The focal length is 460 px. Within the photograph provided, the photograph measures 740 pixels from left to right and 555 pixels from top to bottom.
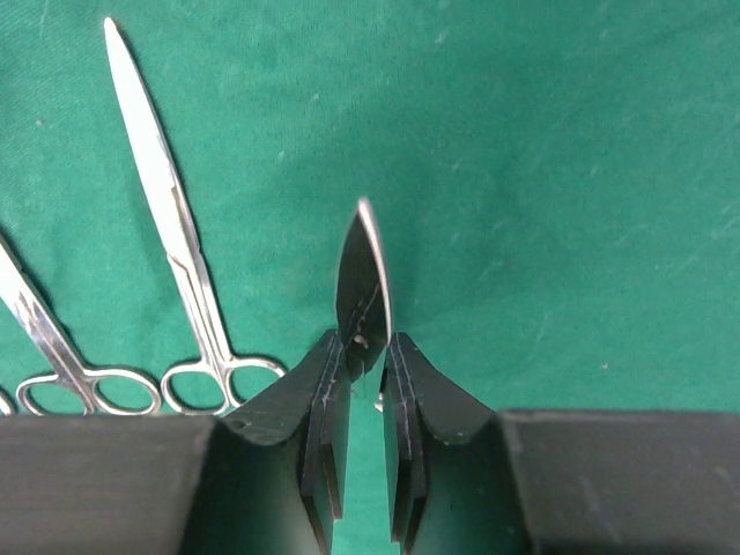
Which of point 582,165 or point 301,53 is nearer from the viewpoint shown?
point 301,53

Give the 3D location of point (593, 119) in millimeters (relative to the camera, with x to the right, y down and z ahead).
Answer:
(64, -44, 127)

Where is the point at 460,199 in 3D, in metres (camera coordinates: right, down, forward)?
(0.028, -0.023, 0.139)

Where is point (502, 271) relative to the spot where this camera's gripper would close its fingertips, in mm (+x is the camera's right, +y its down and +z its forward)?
(48, -20, 5)

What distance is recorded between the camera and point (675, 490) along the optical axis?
0.030 m

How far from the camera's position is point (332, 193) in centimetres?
13.5

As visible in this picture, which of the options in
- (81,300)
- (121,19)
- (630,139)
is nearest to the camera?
(121,19)

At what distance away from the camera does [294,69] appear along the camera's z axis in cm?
11.6

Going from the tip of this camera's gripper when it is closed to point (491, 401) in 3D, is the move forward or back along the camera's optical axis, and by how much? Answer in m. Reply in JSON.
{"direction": "forward", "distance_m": 0.041}

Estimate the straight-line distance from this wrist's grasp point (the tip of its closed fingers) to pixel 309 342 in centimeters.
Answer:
2.6

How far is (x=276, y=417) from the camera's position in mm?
76

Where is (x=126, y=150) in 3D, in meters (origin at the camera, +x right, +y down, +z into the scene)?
(-0.067, -0.035, 0.125)

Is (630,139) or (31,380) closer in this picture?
(630,139)

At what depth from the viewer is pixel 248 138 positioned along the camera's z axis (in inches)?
4.93

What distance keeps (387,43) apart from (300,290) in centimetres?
8.0

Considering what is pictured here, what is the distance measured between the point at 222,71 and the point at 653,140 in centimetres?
12.2

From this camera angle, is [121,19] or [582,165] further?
[582,165]

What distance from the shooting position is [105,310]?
15.4 centimetres

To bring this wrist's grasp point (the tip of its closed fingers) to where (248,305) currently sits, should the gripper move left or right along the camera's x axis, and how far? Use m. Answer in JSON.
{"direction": "left", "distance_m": 0.038}

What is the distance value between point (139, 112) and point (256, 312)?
0.235 feet

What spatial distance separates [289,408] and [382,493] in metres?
0.165

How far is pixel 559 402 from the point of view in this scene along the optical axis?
19.3cm

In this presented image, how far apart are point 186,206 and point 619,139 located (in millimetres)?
128

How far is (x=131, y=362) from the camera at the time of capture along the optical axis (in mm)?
168

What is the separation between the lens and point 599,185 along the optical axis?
0.138 metres

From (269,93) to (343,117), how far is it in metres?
0.020

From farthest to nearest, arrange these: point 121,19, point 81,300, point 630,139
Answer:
point 81,300
point 630,139
point 121,19
